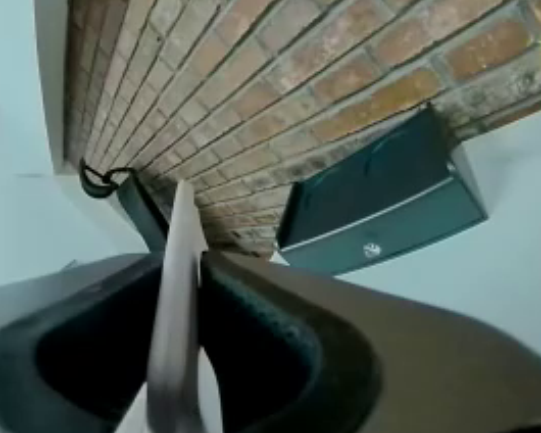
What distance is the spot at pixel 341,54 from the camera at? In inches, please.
15.7 inches
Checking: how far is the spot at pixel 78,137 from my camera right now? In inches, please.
55.6 inches
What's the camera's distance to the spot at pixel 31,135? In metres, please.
1.429 metres
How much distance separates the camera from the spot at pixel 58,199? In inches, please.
84.6 inches
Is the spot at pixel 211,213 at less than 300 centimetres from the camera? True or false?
true
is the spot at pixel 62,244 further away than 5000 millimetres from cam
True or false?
false
